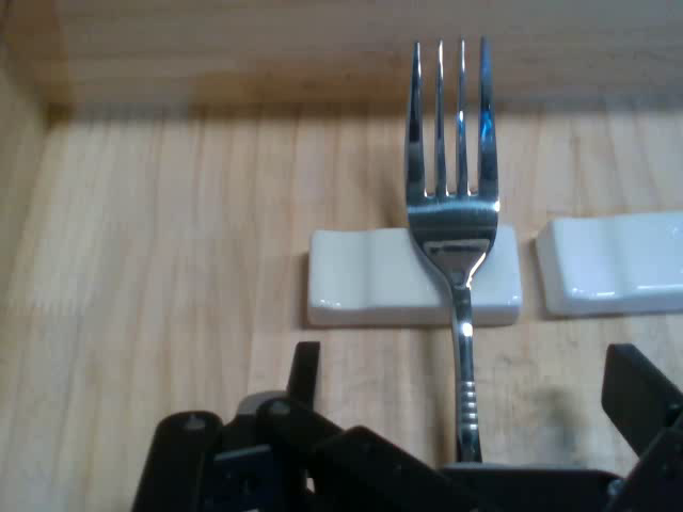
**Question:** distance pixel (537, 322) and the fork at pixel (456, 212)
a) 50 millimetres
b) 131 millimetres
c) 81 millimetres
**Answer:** a

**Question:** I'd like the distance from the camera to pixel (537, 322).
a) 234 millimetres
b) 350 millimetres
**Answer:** a

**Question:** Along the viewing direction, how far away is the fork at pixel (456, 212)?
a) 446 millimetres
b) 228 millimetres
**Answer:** b

